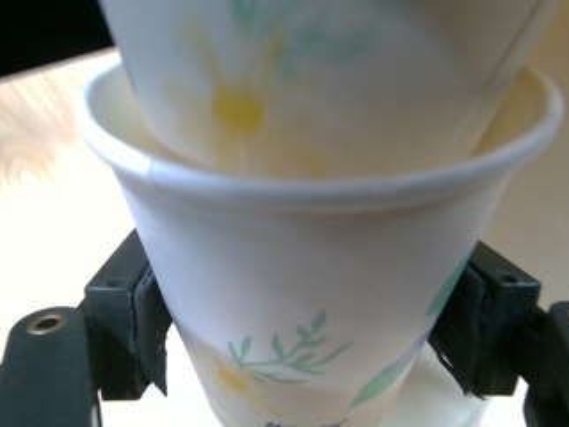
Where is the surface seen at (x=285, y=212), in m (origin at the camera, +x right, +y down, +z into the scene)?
(0.000, 0.000, 0.043)

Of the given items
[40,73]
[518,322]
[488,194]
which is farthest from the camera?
[40,73]

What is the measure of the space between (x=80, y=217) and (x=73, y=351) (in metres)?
0.188

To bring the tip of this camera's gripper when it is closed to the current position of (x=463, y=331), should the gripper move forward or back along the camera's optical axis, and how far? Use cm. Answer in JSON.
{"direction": "back", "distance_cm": 3.4}

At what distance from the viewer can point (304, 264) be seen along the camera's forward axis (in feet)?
0.159

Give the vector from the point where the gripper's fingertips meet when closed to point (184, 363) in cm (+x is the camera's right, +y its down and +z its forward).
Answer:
(-4.0, 5.1, 3.3)

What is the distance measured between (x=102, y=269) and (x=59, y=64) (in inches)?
15.97

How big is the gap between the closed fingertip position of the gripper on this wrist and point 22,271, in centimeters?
16.1

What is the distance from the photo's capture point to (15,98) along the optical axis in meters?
0.331

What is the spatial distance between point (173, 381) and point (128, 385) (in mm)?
82

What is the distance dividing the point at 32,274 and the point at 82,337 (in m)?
0.164

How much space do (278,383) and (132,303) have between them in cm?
2.9

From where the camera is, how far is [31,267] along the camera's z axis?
19.4 centimetres

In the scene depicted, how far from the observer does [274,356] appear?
0.204ft

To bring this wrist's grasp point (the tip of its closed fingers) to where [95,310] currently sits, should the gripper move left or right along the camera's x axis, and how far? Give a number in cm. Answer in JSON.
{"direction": "left", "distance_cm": 3.5}

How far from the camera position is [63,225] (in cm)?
21.7

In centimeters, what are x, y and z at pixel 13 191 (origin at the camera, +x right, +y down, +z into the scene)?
(-17.6, -1.4, 23.9)

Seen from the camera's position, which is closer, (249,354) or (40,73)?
(249,354)

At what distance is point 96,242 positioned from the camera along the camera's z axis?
20.7cm

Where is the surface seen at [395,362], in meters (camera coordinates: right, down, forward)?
(0.020, 0.027, 0.071)

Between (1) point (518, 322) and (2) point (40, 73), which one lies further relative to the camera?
(2) point (40, 73)

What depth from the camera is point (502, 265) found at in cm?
7.6

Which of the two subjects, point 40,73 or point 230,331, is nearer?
point 230,331

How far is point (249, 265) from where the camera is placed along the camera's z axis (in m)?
0.050

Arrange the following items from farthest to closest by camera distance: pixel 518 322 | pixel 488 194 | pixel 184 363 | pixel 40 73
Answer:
1. pixel 40 73
2. pixel 184 363
3. pixel 518 322
4. pixel 488 194

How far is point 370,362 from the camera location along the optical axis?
67 millimetres

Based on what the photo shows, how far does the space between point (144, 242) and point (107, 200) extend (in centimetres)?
19.3
